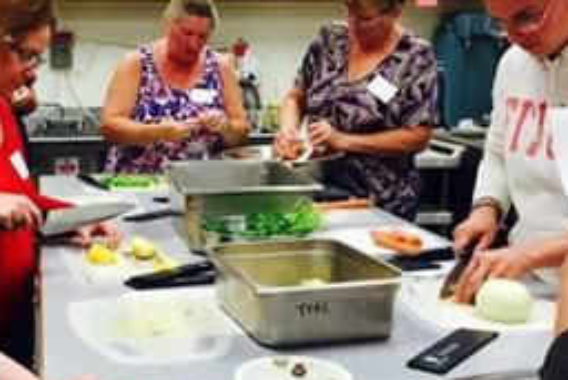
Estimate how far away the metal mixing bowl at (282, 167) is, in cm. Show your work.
Edge pixels: (223, 154), (340, 167)
True size across the view ≈ 38.9 cm
Apparent size = sqrt((340 - 223)^2 + (167 - 154)^2) = 118 px
Focal length ≈ 870 px
Distance from the camera = focal length * true size / apparent size = 870 * 38.9 / 118 = 286.8 cm
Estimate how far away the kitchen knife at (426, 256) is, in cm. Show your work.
Edge pixels: (391, 262), (453, 252)
True size across the view ≈ 14.0 cm
Apparent size = sqrt((453 - 391)^2 + (262 - 252)^2) = 63 px
Distance from the camera = focal length * true size / apparent size = 870 * 14.0 / 63 = 193.3 cm
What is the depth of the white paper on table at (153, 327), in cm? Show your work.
Edge pixels: (72, 330), (236, 325)
True size across the view ≈ 28.6 cm
Apparent size = sqrt((236 - 72)^2 + (330 - 325)^2) = 164 px
Distance from the camera = focal length * true size / apparent size = 870 * 28.6 / 164 = 151.7 cm
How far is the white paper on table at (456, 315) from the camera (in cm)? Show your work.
Edge pixels: (398, 293), (551, 328)
True size across the view ≈ 29.1 cm
Apparent size = sqrt((551 - 398)^2 + (328 - 293)^2) = 157 px
Distance from the camera = focal length * true size / apparent size = 870 * 29.1 / 157 = 161.3 cm
